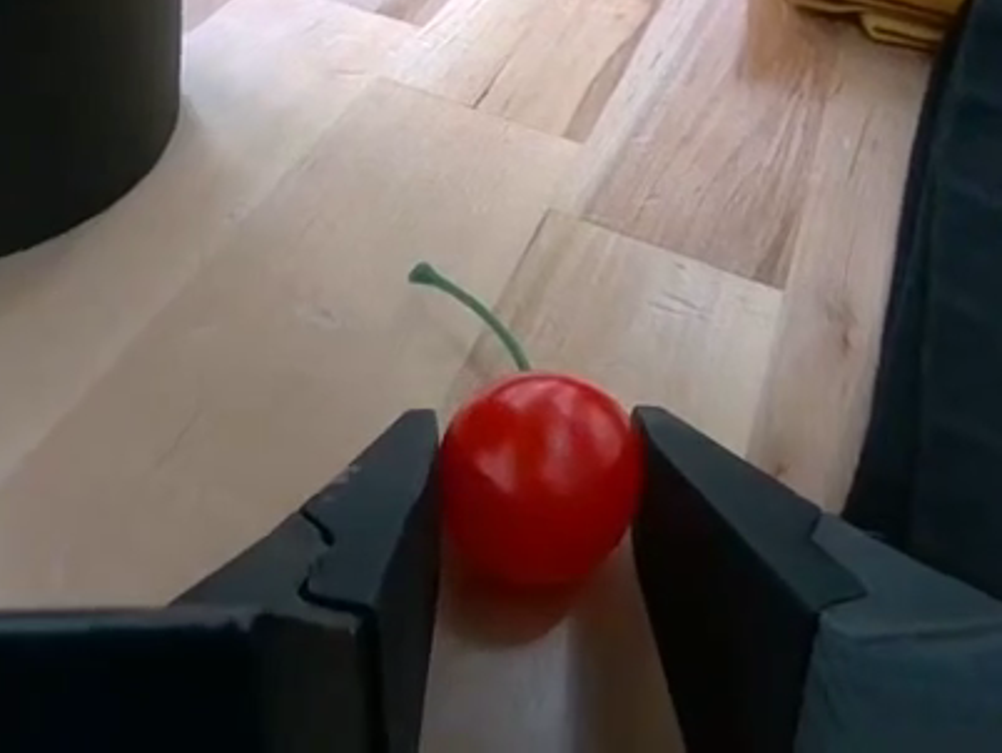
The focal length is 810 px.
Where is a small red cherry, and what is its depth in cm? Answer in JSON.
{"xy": [539, 477], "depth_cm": 8.9}
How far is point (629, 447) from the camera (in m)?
0.095
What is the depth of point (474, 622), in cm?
9.8
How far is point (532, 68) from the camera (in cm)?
17.7
